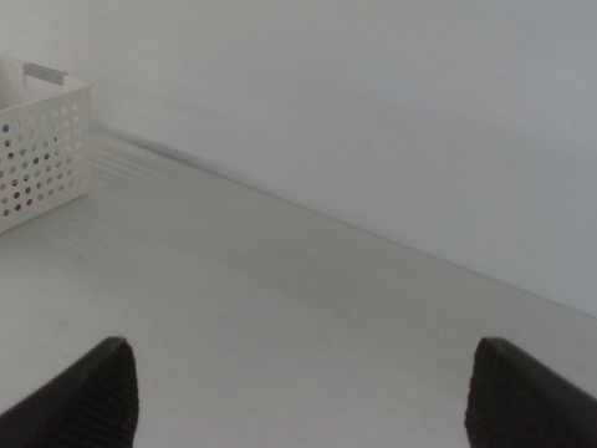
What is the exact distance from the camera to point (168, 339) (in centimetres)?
51.2

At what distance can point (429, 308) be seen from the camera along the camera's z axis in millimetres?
585

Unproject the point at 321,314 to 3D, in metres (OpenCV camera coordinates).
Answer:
(0.023, 0.090, 0.562)

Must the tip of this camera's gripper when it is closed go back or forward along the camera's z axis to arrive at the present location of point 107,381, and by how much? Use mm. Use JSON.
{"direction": "back", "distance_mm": 22}

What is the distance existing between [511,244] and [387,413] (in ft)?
0.853

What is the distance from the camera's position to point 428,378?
1.638ft

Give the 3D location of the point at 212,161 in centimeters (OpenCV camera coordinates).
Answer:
(-12.5, -9.1, 80.9)

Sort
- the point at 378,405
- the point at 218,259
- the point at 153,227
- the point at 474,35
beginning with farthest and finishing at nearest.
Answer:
the point at 153,227, the point at 218,259, the point at 474,35, the point at 378,405

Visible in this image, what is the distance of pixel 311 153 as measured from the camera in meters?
0.708

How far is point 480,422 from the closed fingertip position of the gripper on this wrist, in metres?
0.035

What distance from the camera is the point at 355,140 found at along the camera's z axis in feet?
2.182

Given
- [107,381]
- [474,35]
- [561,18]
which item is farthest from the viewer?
[474,35]

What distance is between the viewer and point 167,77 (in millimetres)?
782

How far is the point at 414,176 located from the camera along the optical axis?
2.116ft

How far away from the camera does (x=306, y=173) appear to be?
2.384ft

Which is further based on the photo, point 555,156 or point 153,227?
point 153,227

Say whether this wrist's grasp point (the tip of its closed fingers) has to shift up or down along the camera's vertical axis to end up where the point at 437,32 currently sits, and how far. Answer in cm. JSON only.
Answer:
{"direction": "up", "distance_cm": 21.9}

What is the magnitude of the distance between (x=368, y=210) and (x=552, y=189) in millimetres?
211

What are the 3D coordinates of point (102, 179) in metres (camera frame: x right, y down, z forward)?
(-0.270, -0.061, 0.768)

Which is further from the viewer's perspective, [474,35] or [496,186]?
[496,186]

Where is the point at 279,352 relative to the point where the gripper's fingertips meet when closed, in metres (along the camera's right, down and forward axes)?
(-0.020, 0.085, 0.392)

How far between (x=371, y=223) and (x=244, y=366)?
28.5 centimetres

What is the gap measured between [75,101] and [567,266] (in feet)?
1.874

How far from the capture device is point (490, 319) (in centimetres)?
57.9

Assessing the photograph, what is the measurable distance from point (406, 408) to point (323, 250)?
237mm

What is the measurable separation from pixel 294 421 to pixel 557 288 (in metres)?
0.337

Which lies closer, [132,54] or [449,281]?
[449,281]
